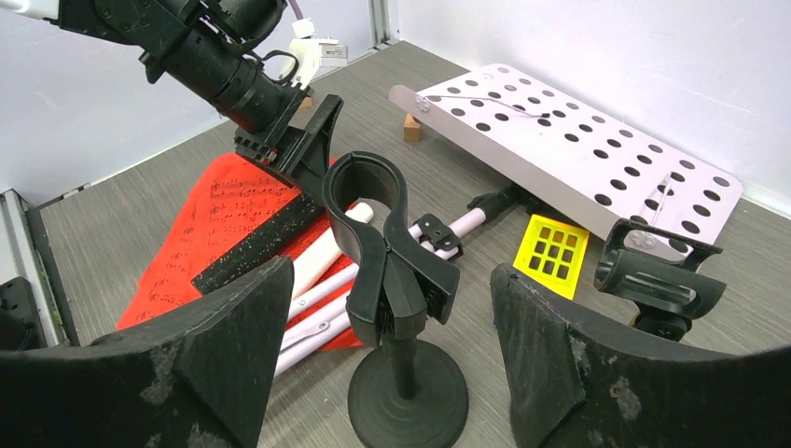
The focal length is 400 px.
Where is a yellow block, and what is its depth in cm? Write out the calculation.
Location: (550, 256)
Edge pixels: (520, 245), (581, 266)
Span in pixels = sqrt((581 - 520)^2 + (266 - 245)^2) = 65 px
Actual span: about 6.4 cm
Depth = focal length * actual span / span in pixels = 400 * 6.4 / 65 = 39.4 cm
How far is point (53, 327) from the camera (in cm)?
44.9
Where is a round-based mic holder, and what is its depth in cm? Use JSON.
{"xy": [408, 387], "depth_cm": 33.7}
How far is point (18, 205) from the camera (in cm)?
59.6
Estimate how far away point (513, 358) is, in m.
0.120
